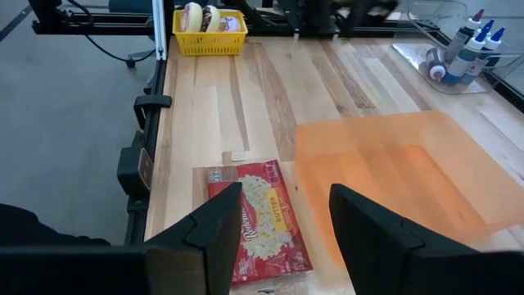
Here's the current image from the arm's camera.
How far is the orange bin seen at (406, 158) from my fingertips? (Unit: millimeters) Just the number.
398
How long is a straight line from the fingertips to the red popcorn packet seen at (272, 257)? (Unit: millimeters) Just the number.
211
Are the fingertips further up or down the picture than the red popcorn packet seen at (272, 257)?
up
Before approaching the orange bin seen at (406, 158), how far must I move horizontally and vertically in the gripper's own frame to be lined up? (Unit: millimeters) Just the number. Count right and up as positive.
(228, -111)
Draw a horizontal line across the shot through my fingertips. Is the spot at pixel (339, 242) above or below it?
below
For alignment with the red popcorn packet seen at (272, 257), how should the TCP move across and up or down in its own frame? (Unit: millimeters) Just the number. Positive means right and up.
(1, -160)
